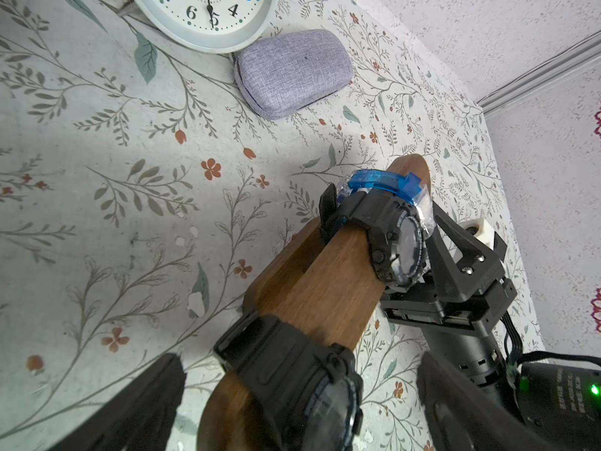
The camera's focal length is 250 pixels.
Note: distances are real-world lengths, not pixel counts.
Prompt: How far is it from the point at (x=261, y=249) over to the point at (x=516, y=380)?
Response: around 22.7 centimeters

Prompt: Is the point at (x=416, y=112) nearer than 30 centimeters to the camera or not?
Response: no

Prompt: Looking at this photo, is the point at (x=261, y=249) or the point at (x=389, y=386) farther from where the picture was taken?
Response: the point at (x=389, y=386)

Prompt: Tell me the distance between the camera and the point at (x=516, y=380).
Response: around 19.9 centimeters

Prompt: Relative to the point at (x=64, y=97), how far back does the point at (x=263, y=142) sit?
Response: around 7.0 centimeters

